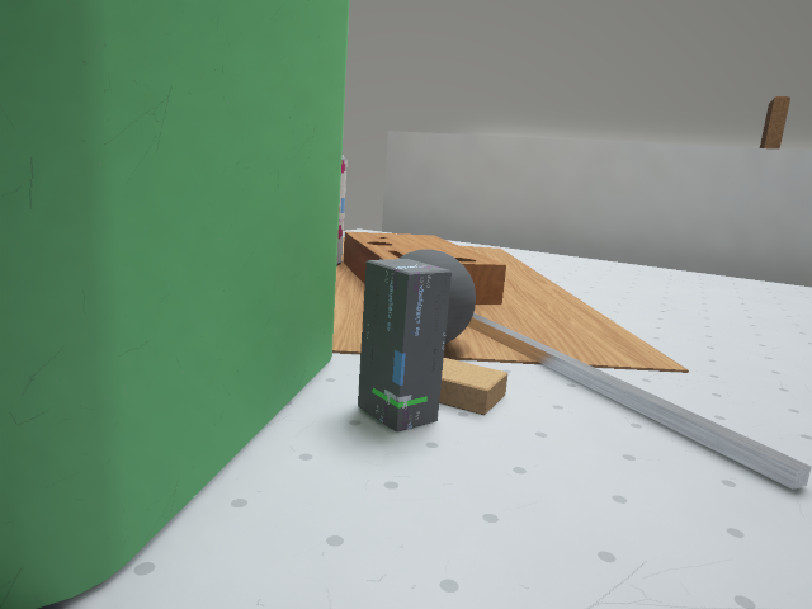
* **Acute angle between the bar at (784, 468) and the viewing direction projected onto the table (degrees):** 28 deg
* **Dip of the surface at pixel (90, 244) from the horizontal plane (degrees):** 90 deg
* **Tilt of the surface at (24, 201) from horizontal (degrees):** 90 deg
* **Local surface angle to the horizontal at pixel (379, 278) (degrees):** 90 deg
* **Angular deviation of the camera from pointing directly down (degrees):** 77 deg
